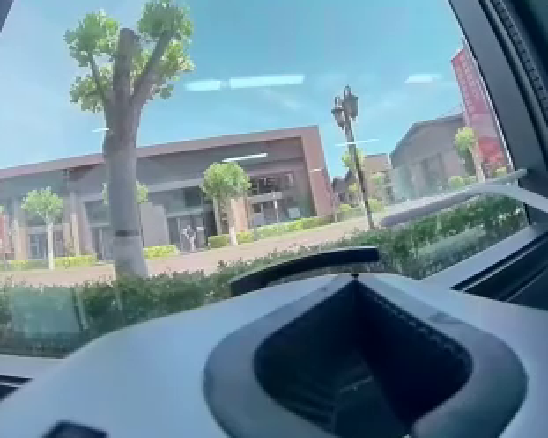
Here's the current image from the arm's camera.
Quick one: depth of the surface at (525, 6) (mm)? Answer: 183 mm
depth of the surface at (240, 25)
In mm, please. Answer: 298 mm
Which lies at a shorter distance from the camera: the surface at (534, 285) or the surface at (400, 11)? Answer: the surface at (534, 285)
Depth of the surface at (407, 21) from the viewer (mm)? Answer: 300 mm
Estimate depth: the surface at (261, 62). In mm, please. Answer: 300 mm
How far is the surface at (288, 9) from me, looking through this camera (mm)? Answer: 299 mm
In the actual world, the surface at (525, 6) is how far from the surface at (261, 62) (mm)? Answer: 404 mm
